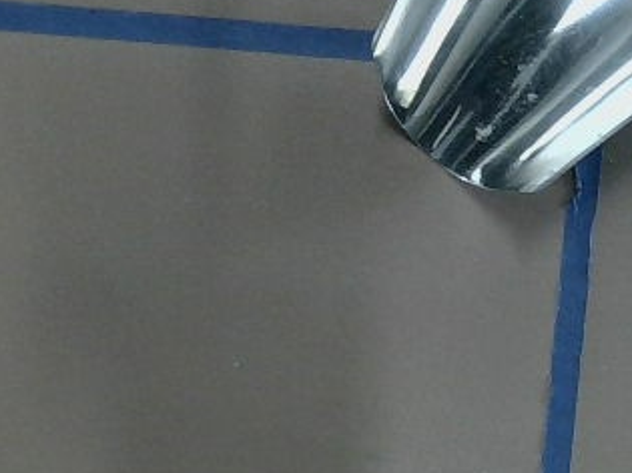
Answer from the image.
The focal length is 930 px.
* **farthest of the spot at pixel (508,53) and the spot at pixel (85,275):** spot at pixel (85,275)
